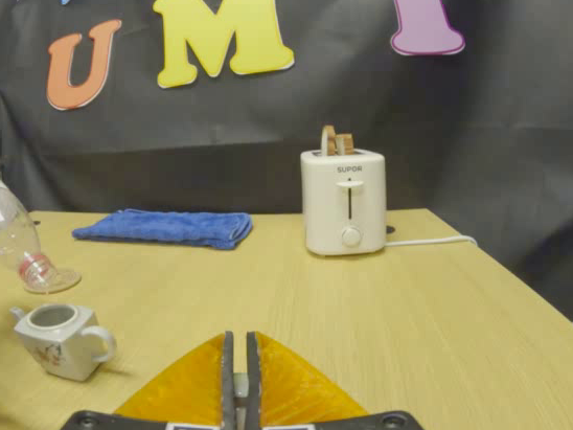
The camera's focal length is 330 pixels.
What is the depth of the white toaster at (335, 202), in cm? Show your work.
True size ≈ 12.3 cm
Edge pixels: (302, 202), (385, 202)
Size in pixels = 385 − 302 = 83 px
Depth = focal length × true size ÷ size in pixels = 330 × 12.3 ÷ 83 = 48.9 cm
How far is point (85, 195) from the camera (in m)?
0.932
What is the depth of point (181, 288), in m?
0.411
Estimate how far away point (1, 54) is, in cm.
100.1
